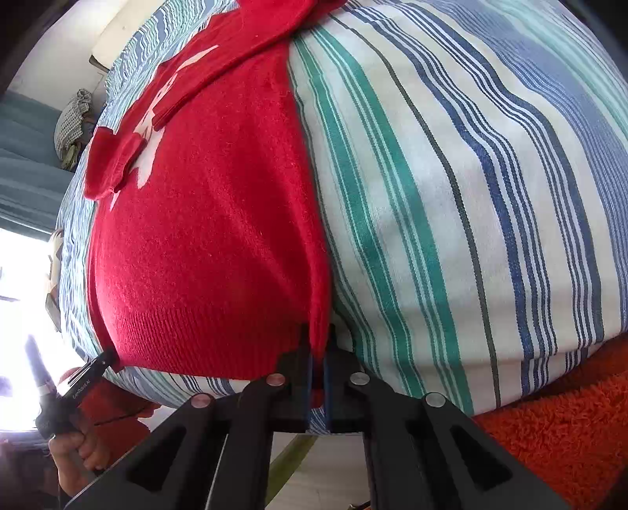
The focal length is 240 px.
What is the depth separation between point <302, 417> and point <261, 173>, the farther of the two?
[1] 2.0 cm
[2] 4.2 cm
[2] 4.2 cm

Could you tell me how far apart point <407, 172> and point <328, 188> really are?
[1] 1.6 cm
[2] 3.1 cm
[3] 0.8 cm
[2] 3.1 cm

the depth at point <214, 330>?
[1] 3.9 cm
[2] 19.2 cm
[3] 11.3 cm
[4] 6.7 cm
[3] 11.3 cm

I need the actual distance from point <261, 173> to point <302, 417>, not the on-screen one.
[1] 10.2 cm
[2] 20.1 cm
[1] 10.2 cm

Could you estimate how far point <183, 179> is from the camera?
[1] 12.8 cm
[2] 25.4 cm
[3] 6.4 cm
[1] 12.8 cm

Depth of point <419, 373> from the viewer?
[1] 3.8 cm
[2] 1.8 cm
[3] 8.1 cm
[4] 17.3 cm
[3] 8.1 cm

Find the distance between point <407, 172> and the camera.
[1] 4.5 cm
[2] 2.6 cm
[3] 7.7 cm
[3] 7.7 cm

